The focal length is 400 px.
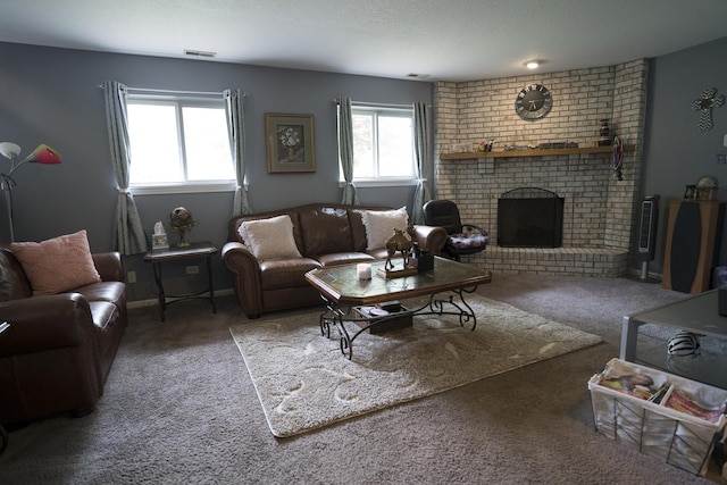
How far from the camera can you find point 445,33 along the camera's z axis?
140 inches

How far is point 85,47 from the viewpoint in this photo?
3.64m

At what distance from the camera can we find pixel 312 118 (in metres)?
4.73

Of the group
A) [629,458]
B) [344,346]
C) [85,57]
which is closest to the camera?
[629,458]

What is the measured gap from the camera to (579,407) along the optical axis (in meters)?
2.15

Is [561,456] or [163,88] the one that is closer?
[561,456]

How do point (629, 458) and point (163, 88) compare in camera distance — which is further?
point (163, 88)

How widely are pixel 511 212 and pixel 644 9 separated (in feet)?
9.02

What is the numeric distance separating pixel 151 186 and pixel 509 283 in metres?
4.00

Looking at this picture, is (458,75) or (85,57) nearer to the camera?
(85,57)

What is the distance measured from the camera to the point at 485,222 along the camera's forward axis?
5.61 metres

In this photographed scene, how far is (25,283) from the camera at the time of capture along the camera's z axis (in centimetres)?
289

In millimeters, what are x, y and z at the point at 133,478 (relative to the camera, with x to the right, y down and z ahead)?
(-978, 1005, 1716)

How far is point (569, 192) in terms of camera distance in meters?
5.27

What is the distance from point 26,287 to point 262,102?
2.79 meters

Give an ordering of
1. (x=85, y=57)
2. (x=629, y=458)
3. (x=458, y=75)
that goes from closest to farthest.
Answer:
(x=629, y=458) < (x=85, y=57) < (x=458, y=75)

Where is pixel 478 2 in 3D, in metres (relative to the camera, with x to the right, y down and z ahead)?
(0.84, -1.74, 2.93)

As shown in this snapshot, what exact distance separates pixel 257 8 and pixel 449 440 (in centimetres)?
307

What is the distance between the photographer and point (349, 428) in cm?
202

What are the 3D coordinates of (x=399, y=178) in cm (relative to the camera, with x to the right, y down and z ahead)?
(48, -86, 543)

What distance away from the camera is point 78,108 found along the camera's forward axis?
3.77 m

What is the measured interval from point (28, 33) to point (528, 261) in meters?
5.49

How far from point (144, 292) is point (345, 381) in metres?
2.75
